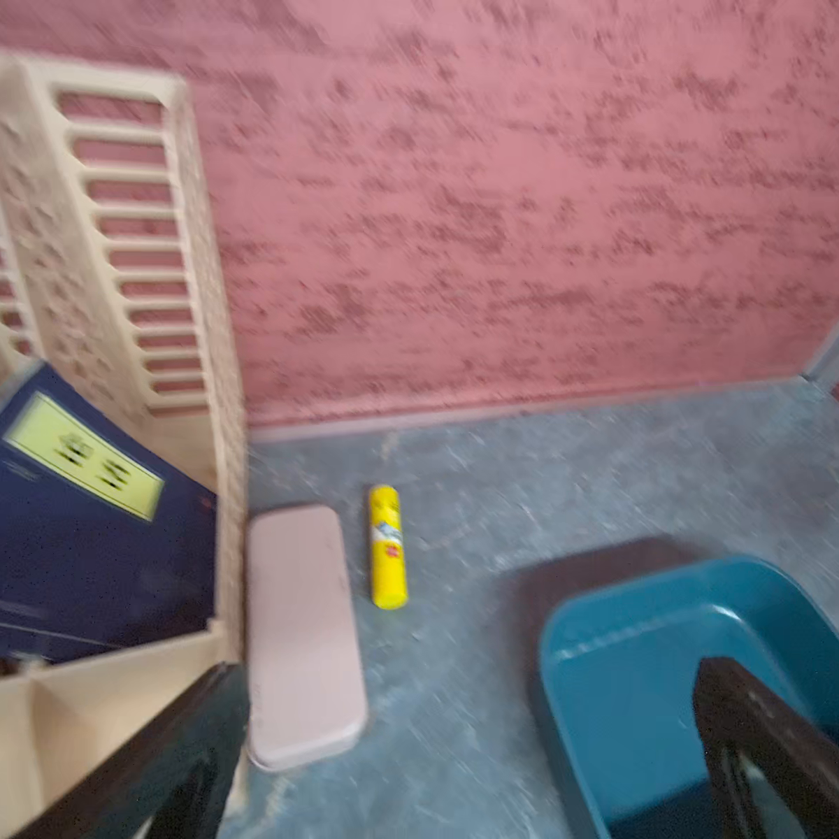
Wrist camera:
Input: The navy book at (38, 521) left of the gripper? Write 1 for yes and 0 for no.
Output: 1
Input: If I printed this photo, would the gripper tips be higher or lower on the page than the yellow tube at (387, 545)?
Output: The gripper tips are lower in the photo.
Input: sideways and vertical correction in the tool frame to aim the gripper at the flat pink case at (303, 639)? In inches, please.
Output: Go 4.5 in left and 7.2 in down.
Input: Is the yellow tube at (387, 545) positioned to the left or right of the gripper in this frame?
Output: My answer: left.
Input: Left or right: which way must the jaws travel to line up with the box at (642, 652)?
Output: It's right for the box at (642, 652).
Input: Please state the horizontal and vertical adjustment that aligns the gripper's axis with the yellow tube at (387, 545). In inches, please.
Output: Move 2.7 in left and 6.8 in down.
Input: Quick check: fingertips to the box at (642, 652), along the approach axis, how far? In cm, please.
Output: Estimated 20.0 cm.
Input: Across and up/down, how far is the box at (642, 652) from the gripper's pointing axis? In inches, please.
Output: To line the gripper up with the box at (642, 652) in its own frame, it should move 5.5 in right and 9.7 in down.
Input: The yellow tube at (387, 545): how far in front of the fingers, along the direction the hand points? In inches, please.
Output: 9.3 in more.
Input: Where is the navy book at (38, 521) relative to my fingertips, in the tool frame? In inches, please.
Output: Go 8.9 in left, 2.7 in down and 5.3 in forward.
